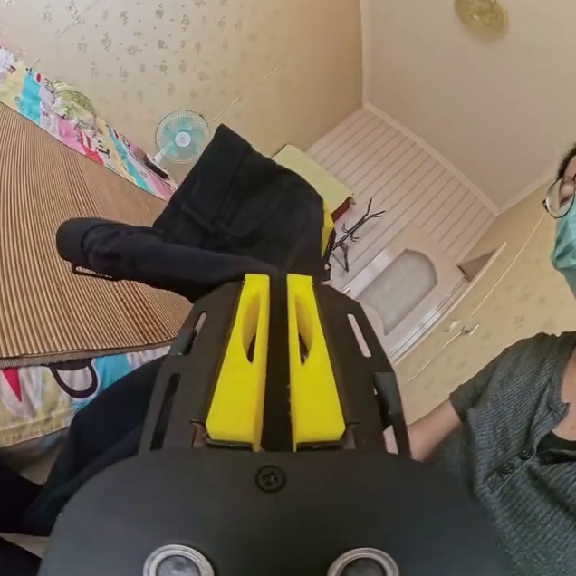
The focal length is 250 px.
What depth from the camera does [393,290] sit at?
9.419 feet

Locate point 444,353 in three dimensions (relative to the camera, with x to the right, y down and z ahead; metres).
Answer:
(0.948, 0.402, 1.361)

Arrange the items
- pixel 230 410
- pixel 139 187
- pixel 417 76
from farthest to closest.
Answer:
1. pixel 417 76
2. pixel 139 187
3. pixel 230 410

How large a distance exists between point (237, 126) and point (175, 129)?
33.44 inches

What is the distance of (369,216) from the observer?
2.91 metres

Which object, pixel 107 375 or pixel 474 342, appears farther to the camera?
pixel 474 342

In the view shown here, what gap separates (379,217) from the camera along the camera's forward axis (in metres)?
2.93

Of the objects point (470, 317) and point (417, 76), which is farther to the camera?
point (417, 76)

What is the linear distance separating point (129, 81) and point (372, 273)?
2.95 metres

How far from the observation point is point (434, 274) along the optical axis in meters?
2.80

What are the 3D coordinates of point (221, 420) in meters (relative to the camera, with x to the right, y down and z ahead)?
(-0.018, 0.036, 0.063)

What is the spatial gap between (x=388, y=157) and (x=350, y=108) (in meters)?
0.92

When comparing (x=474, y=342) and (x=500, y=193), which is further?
(x=500, y=193)

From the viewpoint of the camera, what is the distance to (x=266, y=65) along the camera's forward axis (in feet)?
5.83

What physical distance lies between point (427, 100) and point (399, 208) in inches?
54.96

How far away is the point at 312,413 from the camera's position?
68 mm

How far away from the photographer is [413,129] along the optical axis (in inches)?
111.53

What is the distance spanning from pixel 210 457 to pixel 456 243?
3.50 metres

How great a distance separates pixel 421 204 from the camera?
2.87 m

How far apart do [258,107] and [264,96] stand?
12.8 centimetres

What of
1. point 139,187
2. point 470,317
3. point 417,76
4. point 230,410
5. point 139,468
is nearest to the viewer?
point 139,468

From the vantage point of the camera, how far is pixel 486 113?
5.698ft

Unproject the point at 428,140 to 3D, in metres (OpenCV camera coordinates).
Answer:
(1.899, -1.947, 2.779)
